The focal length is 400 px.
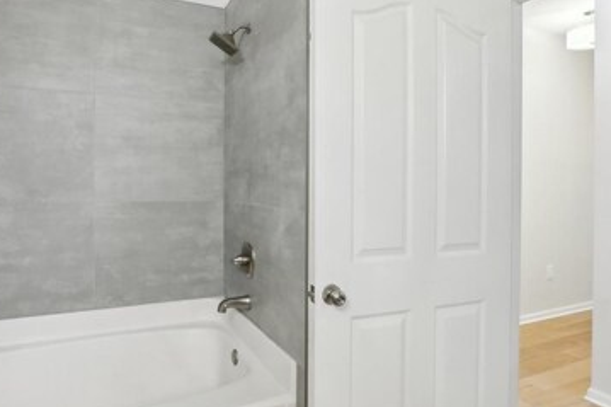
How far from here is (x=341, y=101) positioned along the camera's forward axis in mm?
1227

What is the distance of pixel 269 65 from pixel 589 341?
322 centimetres

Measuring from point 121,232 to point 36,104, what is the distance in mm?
742

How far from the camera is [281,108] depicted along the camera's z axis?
5.13 ft

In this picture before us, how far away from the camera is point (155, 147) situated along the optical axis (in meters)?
2.09

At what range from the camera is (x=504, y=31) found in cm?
148

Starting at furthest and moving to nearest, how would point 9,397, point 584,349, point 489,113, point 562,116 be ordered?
point 562,116 > point 584,349 > point 9,397 > point 489,113

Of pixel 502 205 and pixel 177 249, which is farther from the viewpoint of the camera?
pixel 177 249

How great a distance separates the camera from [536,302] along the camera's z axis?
367cm

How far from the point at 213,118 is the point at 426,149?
129 centimetres

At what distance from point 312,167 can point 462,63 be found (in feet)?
2.14

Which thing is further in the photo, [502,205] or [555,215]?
[555,215]

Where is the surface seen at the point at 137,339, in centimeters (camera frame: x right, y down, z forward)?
(-87, 68, 202)

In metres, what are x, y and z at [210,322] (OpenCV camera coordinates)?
(-0.52, 0.63, 2.16)

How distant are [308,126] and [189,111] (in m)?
1.06

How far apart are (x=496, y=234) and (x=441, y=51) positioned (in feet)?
2.23

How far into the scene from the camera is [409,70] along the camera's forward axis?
4.34ft

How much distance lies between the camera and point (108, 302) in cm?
203

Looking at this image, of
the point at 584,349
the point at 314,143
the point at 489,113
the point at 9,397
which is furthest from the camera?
the point at 584,349

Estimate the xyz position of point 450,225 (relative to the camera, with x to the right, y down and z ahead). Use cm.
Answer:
(49, 7, 144)

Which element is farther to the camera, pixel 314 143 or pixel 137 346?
pixel 137 346

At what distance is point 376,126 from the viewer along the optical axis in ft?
4.24

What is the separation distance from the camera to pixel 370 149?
1286mm
